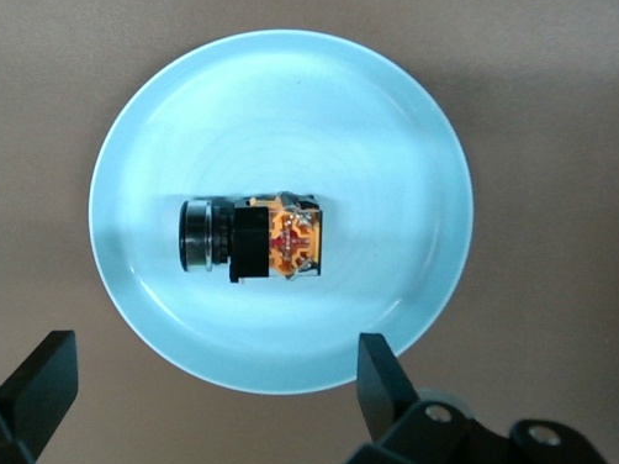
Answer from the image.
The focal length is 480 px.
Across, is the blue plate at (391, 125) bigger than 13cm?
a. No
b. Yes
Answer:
b.
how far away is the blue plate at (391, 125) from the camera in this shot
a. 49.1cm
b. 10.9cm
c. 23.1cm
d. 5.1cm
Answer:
c.
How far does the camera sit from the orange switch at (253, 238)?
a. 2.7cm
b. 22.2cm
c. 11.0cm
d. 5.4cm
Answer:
b.
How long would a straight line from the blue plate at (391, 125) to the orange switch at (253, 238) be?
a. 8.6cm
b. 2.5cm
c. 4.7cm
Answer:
a.
